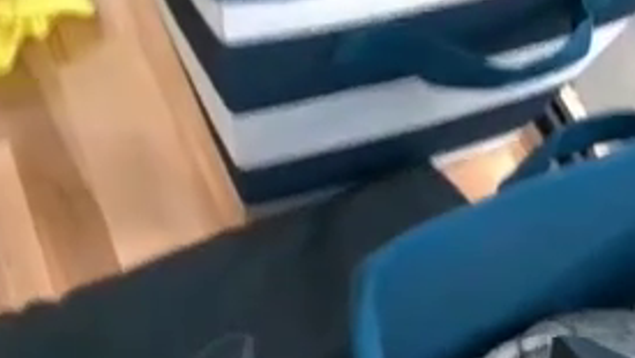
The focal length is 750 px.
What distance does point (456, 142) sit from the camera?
0.497 meters

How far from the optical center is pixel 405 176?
480 millimetres

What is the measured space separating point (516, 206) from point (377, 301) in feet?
0.185

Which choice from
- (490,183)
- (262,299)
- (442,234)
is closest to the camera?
(442,234)

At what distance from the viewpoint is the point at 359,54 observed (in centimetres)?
33.3

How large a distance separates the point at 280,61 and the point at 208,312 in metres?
0.163

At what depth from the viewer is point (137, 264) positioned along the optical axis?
0.453 metres

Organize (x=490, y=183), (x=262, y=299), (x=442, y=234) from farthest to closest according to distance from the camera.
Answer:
(x=490, y=183)
(x=262, y=299)
(x=442, y=234)

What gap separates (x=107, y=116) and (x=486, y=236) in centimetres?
35.6

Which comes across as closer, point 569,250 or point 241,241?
point 569,250

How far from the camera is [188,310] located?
1.378 ft

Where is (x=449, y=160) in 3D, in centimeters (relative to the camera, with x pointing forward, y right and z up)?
(53.3, 9.5, 1.2)

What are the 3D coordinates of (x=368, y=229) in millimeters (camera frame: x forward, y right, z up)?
(441, 31, -30)

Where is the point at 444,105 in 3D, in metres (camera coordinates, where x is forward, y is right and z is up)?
(0.426, 0.072, 0.041)

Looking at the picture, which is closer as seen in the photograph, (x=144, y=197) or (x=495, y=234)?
(x=495, y=234)

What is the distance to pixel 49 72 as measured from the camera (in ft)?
1.815

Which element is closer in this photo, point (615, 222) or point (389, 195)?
point (615, 222)

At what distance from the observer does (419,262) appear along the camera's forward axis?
248 mm

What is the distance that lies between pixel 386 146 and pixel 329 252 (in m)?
0.077

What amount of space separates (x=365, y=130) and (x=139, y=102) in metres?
0.200

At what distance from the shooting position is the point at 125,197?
511 mm

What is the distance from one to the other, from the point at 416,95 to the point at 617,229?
0.133m

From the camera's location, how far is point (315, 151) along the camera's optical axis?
0.427 metres
